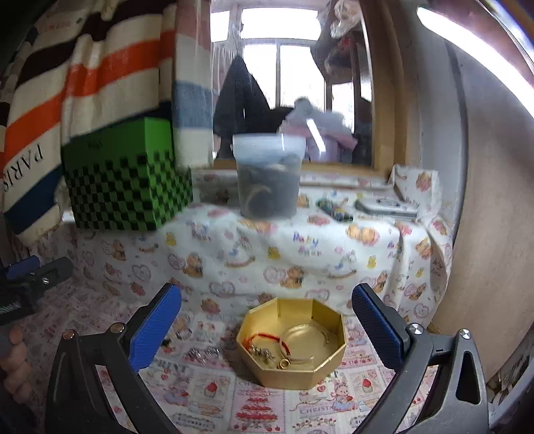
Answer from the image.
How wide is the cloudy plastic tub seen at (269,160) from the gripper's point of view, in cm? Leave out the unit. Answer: 7.7
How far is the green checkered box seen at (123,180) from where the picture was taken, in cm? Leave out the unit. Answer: 19.5
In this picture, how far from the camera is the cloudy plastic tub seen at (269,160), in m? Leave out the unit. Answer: 0.226
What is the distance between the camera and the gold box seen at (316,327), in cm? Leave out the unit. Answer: 25.2
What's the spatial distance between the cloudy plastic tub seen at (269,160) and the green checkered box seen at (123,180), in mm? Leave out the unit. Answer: 177
